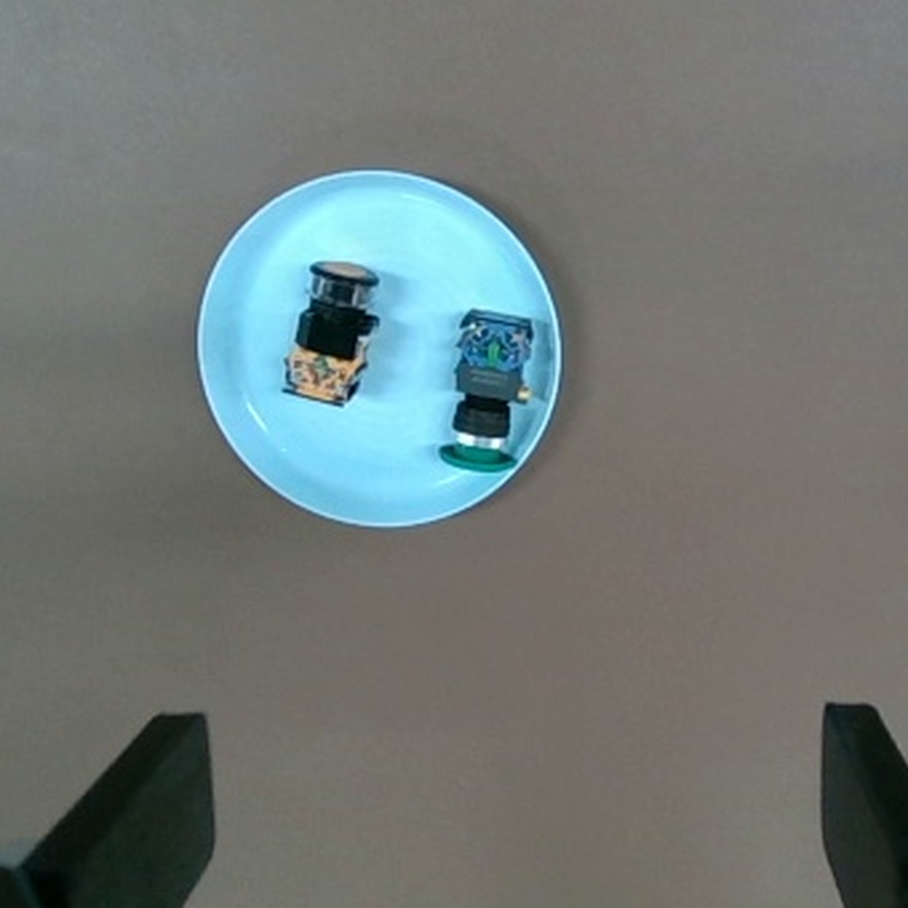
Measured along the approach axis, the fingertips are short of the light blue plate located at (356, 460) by 38.4 centimeters.
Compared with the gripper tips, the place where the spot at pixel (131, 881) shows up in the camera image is lower.
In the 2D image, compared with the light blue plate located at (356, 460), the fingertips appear lower.
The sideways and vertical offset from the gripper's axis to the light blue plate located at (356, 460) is 11.3 centimeters to the left and 3.7 centimeters down.
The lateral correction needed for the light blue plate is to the left.
